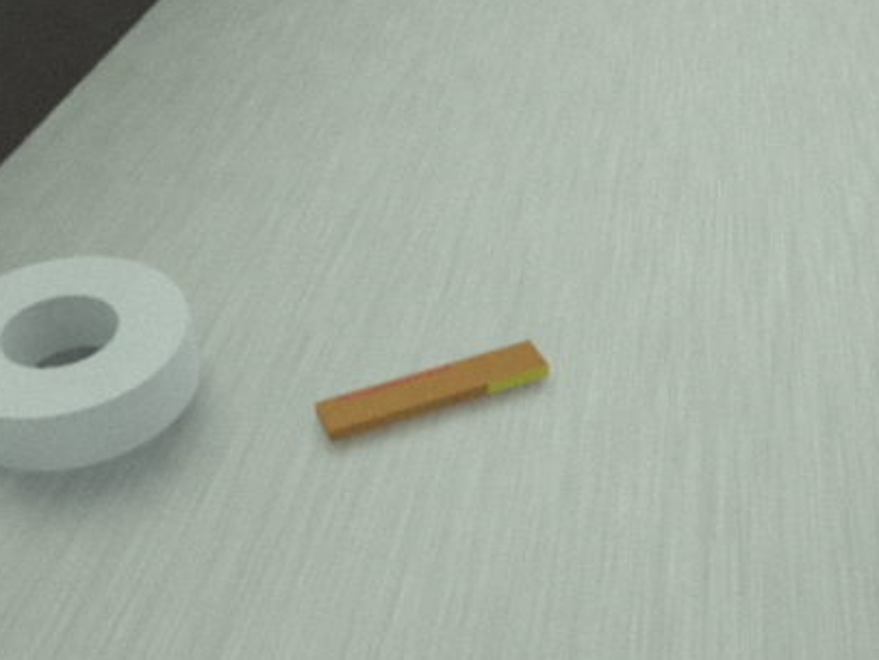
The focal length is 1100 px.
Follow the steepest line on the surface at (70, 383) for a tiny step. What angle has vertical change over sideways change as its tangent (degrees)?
0 deg

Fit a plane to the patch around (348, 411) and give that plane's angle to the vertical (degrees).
89 deg

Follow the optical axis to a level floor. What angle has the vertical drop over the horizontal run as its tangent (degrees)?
39 deg

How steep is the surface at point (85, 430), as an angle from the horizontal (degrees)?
90 deg

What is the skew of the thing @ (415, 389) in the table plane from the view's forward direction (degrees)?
68 deg

